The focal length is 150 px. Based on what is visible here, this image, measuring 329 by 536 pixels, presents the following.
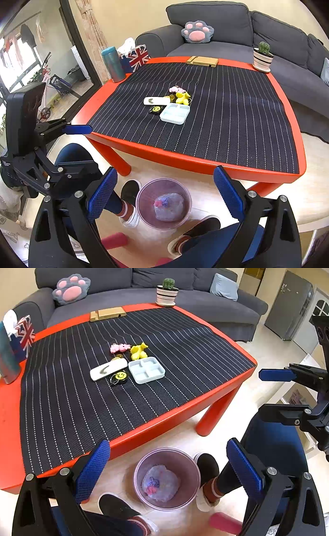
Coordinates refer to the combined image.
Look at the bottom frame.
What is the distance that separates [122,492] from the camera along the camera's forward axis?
517 millimetres

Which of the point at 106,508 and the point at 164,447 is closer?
the point at 106,508

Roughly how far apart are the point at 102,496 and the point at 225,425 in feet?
2.40

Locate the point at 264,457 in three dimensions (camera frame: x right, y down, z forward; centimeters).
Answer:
(20.6, 11.5, 23.2)

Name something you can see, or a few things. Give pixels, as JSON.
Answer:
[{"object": "table", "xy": [6, 420]}, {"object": "bin", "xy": [140, 467]}]

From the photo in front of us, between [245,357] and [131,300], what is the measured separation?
68.4cm

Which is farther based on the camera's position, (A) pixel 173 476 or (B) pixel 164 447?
(B) pixel 164 447

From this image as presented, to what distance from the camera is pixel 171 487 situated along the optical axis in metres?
0.53

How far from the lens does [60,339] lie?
31.9cm

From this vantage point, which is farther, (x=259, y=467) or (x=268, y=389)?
(x=268, y=389)

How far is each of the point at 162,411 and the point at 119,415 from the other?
67 millimetres

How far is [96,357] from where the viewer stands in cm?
28.1

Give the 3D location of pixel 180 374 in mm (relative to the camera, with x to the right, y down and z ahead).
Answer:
(30, -54, 281)

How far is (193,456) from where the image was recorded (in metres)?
0.66

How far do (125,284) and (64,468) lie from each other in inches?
52.90

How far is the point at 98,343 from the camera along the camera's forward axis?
0.30 meters

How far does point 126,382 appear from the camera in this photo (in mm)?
251

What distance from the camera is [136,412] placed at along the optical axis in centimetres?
21.6
